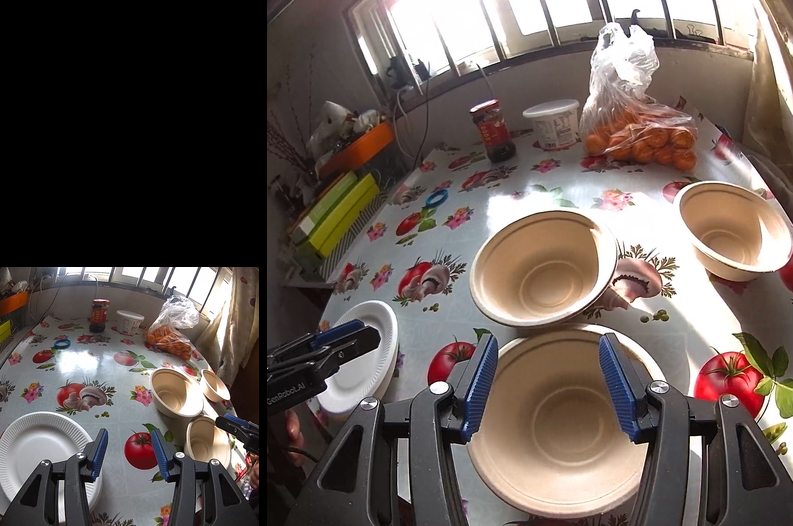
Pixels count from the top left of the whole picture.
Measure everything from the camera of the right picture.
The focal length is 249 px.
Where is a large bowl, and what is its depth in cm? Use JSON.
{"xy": [542, 275], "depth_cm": 25.7}
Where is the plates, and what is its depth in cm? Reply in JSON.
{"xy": [365, 364], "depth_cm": 24.9}
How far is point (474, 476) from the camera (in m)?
0.149
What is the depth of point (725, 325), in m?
0.174
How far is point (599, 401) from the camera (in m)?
0.169
